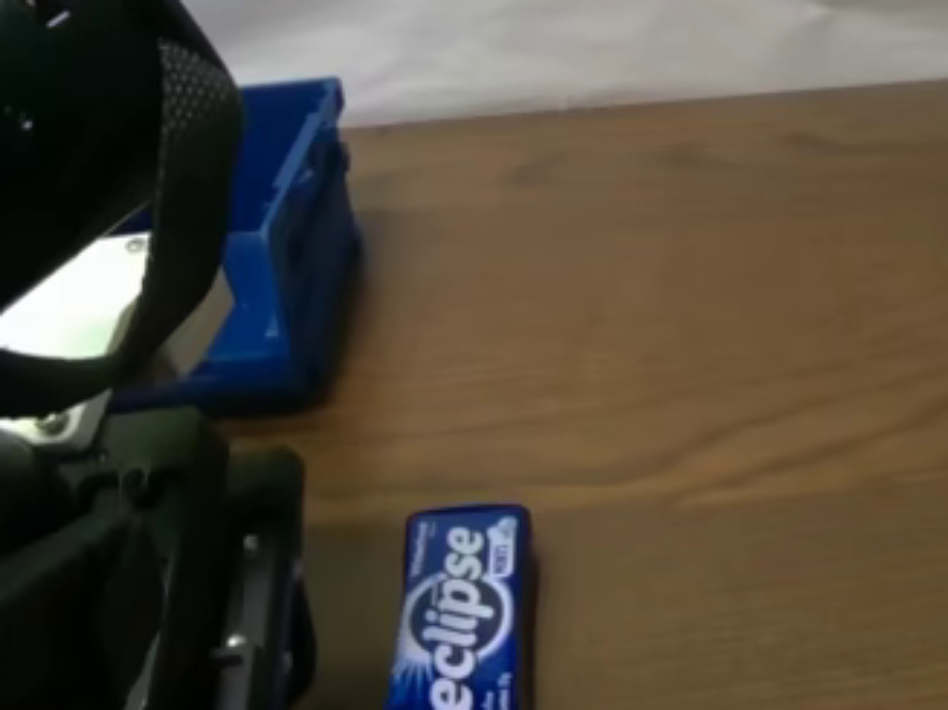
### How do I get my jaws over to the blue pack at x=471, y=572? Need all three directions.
41 millimeters to the left, 136 millimeters down and 115 millimeters forward

